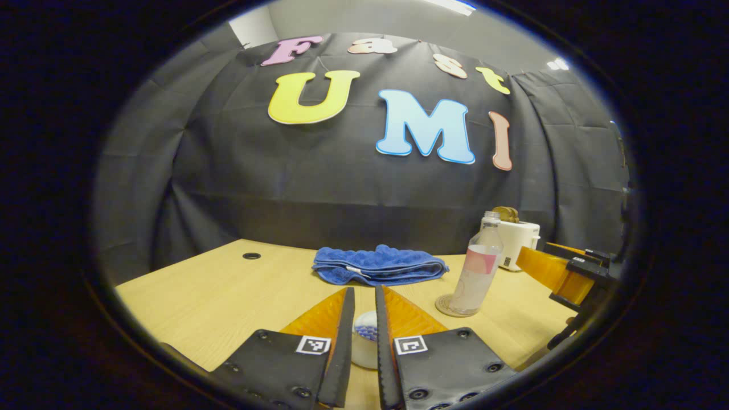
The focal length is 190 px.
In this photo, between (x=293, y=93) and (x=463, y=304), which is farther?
(x=293, y=93)

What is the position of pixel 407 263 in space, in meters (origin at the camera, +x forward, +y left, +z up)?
(0.448, -0.109, -0.161)

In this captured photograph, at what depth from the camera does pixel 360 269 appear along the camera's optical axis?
404 mm

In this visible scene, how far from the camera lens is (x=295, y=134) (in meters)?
0.553

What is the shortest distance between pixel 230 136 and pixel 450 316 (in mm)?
895

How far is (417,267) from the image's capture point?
1.364 ft

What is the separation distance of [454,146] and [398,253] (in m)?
0.456

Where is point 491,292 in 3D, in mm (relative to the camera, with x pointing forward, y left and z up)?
(298, -286, -214)

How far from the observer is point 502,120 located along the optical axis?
0.527m

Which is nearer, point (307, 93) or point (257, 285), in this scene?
point (257, 285)

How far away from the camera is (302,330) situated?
71mm

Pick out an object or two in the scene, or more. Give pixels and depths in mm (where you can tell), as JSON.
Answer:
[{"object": "folded blue towel", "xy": [379, 265], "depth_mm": 448}, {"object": "water bottle", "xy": [477, 267]}, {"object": "round coaster", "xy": [447, 307], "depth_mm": 267}, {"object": "teapot lid", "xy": [367, 332]}, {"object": "white toaster", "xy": [518, 242], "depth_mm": 383}, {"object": "wooden table", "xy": [228, 296], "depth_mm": 240}]

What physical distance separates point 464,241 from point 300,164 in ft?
2.153

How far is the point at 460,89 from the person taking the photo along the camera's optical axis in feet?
1.841

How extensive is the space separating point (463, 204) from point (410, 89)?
21.61 inches

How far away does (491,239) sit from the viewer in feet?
0.741

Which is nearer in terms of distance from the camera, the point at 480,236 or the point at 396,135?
the point at 480,236

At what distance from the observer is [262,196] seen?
0.556 metres
